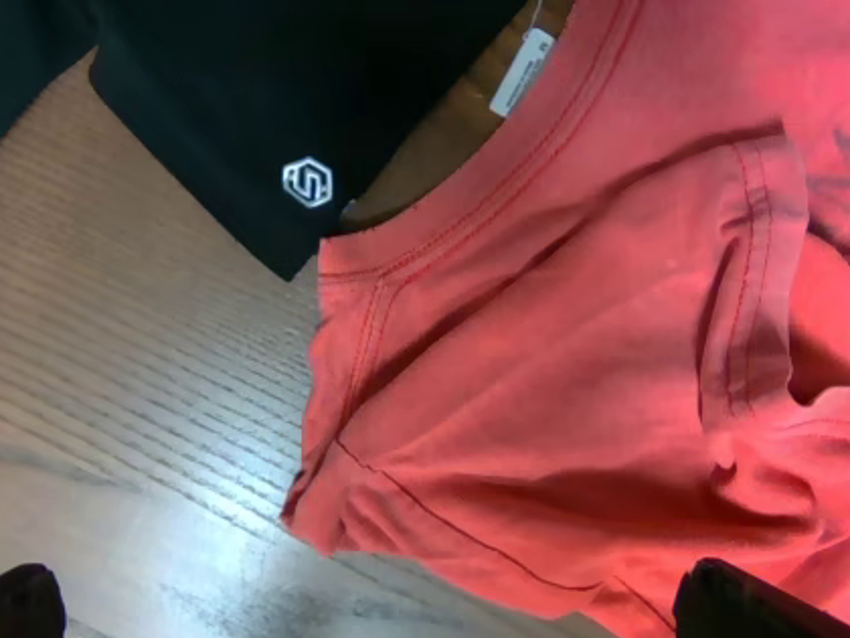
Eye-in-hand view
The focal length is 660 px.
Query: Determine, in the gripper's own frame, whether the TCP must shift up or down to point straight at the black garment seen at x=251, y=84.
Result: Up.
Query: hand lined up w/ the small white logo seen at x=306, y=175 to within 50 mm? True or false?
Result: True.
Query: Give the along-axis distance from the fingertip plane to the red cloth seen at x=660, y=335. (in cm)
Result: 15.3 cm.
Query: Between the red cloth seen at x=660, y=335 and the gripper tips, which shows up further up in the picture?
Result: The red cloth seen at x=660, y=335.
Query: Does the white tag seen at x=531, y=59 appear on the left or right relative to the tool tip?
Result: Right.
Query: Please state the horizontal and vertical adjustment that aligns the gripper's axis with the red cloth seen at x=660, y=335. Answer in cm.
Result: Right 10.8 cm; down 2.5 cm.
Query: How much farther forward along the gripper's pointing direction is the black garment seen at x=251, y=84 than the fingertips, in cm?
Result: 17.7 cm.
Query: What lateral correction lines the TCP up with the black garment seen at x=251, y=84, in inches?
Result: Left 1.6 in.
